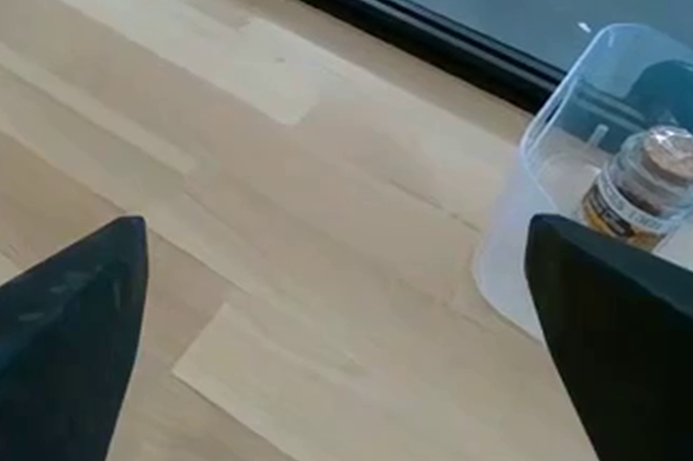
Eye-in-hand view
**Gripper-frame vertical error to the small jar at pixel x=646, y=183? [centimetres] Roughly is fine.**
Move 7 centimetres down.

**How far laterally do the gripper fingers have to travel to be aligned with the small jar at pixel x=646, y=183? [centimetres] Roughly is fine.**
15 centimetres right, roughly.

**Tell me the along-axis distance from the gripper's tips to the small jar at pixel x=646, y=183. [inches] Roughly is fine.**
It's 7 inches.

